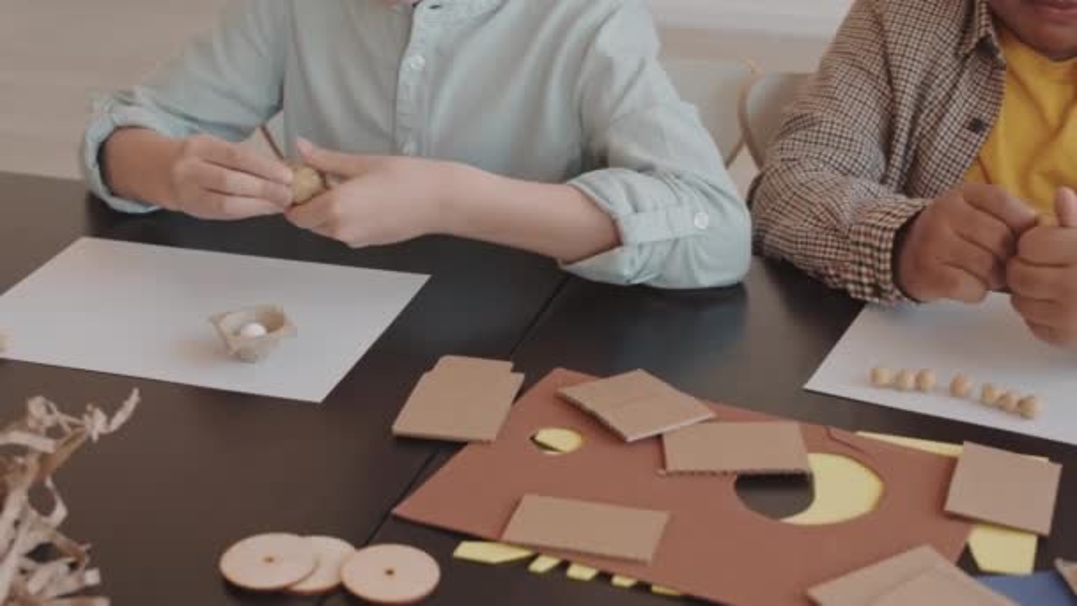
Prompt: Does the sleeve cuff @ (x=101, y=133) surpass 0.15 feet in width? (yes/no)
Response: yes

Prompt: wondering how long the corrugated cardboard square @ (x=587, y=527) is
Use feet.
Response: 0.3 feet

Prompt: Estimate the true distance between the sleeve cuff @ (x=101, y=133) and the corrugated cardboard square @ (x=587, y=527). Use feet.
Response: 2.4 feet

